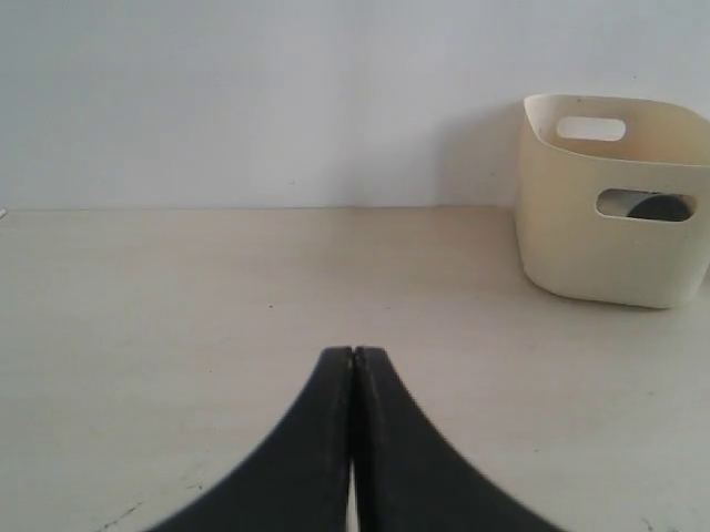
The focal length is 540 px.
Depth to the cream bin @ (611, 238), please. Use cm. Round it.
47 cm.
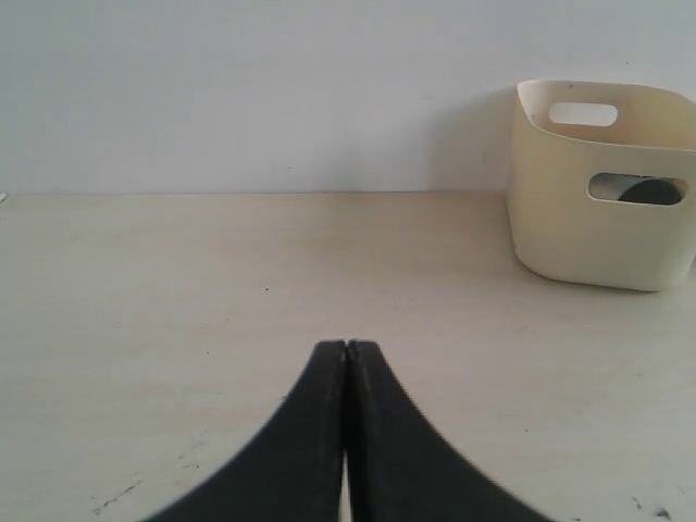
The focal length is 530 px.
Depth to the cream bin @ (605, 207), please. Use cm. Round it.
46 cm.
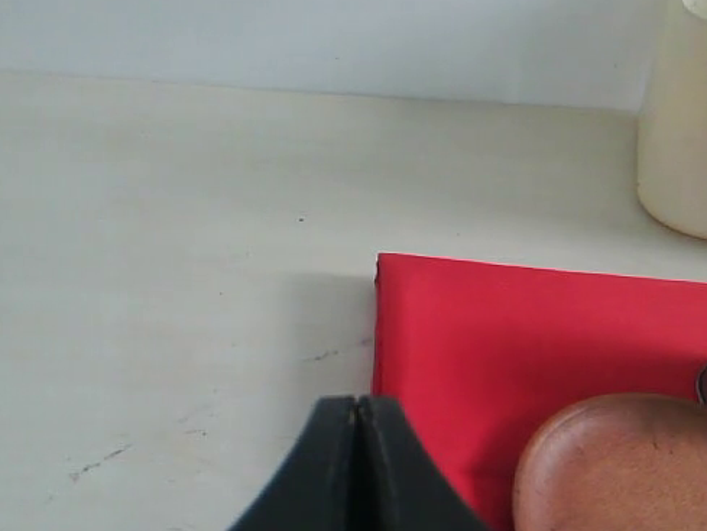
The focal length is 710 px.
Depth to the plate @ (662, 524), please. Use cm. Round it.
29 cm.
